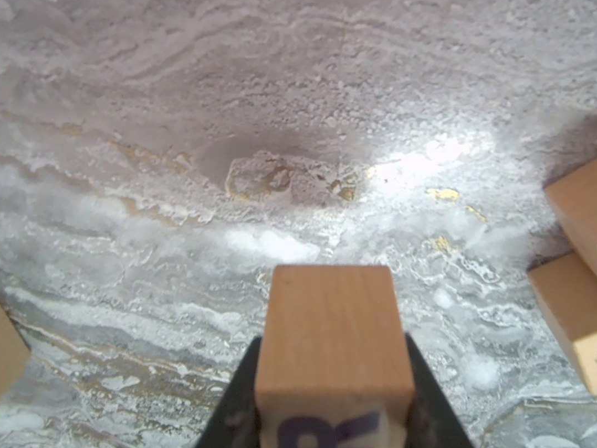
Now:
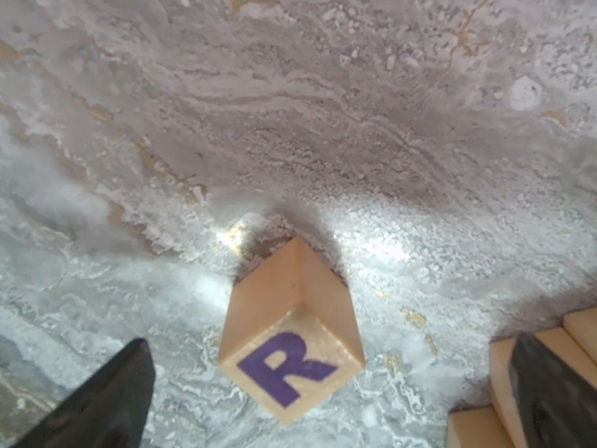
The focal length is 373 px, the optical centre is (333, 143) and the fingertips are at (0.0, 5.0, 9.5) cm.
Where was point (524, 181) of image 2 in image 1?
out of view
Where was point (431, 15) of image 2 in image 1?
out of view
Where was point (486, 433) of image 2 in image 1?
[568, 280]
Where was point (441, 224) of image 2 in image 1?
[428, 90]
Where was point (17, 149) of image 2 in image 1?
[33, 186]
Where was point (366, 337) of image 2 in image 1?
[403, 229]
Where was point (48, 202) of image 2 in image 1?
[79, 217]
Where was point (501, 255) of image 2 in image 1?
[514, 93]
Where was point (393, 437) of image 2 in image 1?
[477, 310]
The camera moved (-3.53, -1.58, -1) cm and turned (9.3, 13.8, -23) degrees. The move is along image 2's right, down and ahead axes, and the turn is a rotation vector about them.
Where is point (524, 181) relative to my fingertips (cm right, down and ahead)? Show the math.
In image 1: out of view, so can't triangulate
Depth by eye ≈ 12.6 cm
Right of the camera = (x − centre x) × depth ÷ focal length = (524 − 333) × 12.6 ÷ 373 = 6.5 cm
Down from the camera = (y − centre y) × depth ÷ focal length = (181 − 143) × 12.6 ÷ 373 = 1.3 cm
From the fingertips = (right, down, depth) − fingertips = (6.5, 1.3, 12.6) − (0.0, 5.0, 9.5) = (6.5, -3.7, 3.1) cm
Between the fingers? no
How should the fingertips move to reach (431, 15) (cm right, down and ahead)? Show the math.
In image 1: out of view, so can't triangulate
Depth by eye ≈ 10.7 cm
Right of the camera ≈ 2.8 cm
Down from the camera ≈ -3.4 cm
From the fingertips = (right, down, depth) − fingertips = (2.8, -3.4, 10.7) − (0.0, 5.0, 9.5) = (2.8, -8.4, 1.2) cm
Between the fingers? no
